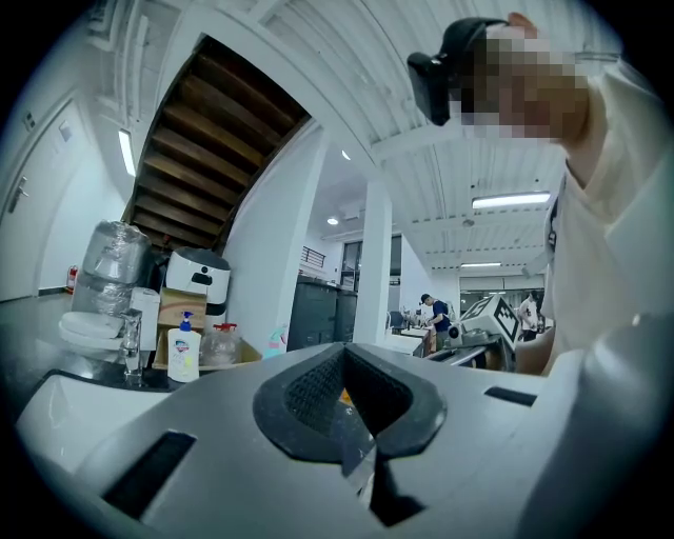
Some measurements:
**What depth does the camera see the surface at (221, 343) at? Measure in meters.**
0.819 meters

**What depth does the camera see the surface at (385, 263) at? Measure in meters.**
1.521 meters

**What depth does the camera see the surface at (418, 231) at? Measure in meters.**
2.981 meters

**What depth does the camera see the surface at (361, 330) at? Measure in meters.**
1.403 meters

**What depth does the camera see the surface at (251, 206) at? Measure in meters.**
1.756 meters

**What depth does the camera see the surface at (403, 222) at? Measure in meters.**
2.636 meters

